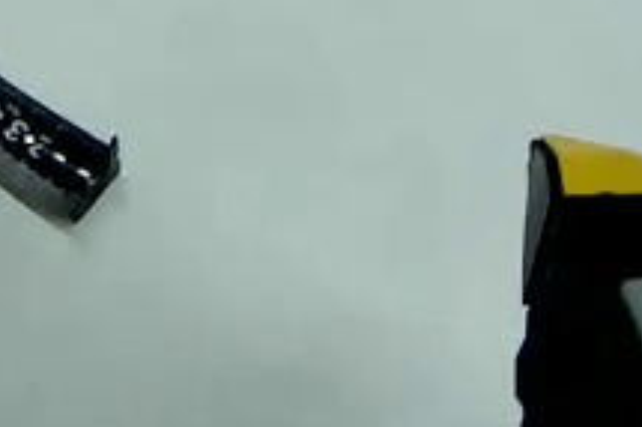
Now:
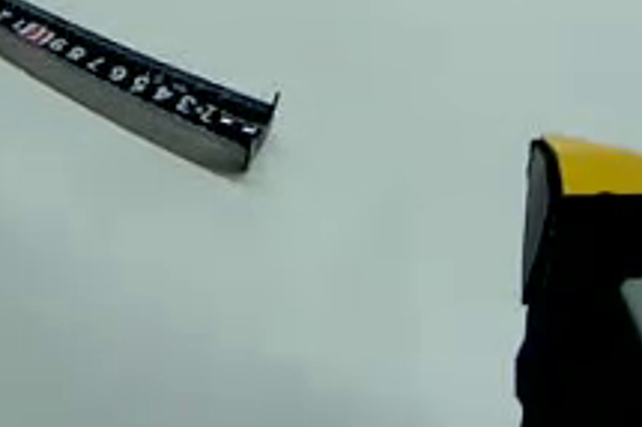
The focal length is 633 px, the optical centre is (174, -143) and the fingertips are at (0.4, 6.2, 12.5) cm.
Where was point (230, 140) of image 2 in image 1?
[57, 185]
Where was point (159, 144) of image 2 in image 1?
out of view
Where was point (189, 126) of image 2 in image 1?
[13, 159]
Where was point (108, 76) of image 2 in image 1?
out of view
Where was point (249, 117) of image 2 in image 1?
[86, 158]
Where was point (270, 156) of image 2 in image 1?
[128, 192]
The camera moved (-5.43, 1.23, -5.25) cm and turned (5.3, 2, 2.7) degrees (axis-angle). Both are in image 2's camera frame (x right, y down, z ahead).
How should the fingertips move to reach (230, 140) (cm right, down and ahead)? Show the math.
Match in image 1: (57, 185)
Lens distortion: too large to triangulate
Estimated depth ~ 20.5 cm
Right of the camera ~ 1.9 cm
Down from the camera ~ 9.9 cm
From the fingertips = (right, down, depth) - fingertips = (1.9, 9.9, 20.5) - (0.4, 6.2, 12.5) = (1.5, 3.7, 8.0) cm
Would the fingertips close on that exact spot? no
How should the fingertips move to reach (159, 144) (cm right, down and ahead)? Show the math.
Match in image 1: out of view, so can't triangulate
Estimated depth ~ 21.8 cm
Right of the camera ~ -0.6 cm
Down from the camera ~ 10.7 cm
From the fingertips = (right, down, depth) - fingertips = (-0.6, 10.7, 21.8) - (0.4, 6.2, 12.5) = (-1.0, 4.5, 9.3) cm
Would the fingertips close on that exact spot? no
